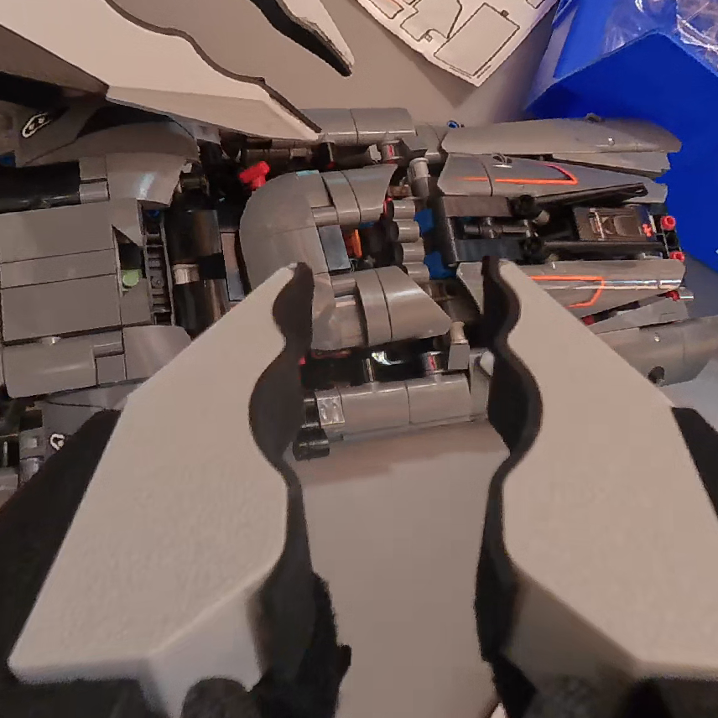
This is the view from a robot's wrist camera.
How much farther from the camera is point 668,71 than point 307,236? My estimate is 4cm.
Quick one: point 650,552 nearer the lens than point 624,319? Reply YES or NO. YES
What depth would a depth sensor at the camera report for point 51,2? About 18cm from the camera.
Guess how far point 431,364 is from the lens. Close to 24cm.
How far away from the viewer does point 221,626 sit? About 7cm.
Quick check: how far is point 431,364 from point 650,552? About 17cm apart.
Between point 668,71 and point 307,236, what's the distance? Estimated: 16cm.
